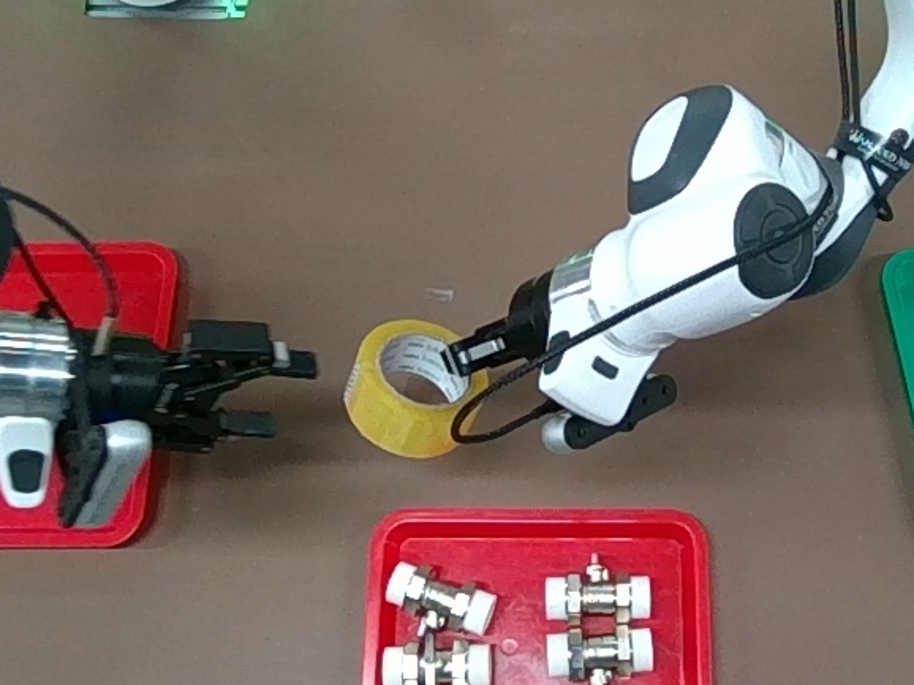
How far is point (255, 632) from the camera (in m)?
1.029
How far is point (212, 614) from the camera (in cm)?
103.3
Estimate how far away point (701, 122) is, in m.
0.667
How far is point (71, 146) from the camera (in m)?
1.211
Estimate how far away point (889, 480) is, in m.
1.080
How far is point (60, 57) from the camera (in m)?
1.254
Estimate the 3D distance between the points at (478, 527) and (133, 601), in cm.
35.5
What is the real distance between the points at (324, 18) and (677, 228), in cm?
80.2
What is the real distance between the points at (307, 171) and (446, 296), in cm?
23.0
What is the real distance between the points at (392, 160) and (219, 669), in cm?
59.0
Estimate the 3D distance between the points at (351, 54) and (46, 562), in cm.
66.9
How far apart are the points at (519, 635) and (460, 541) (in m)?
0.111
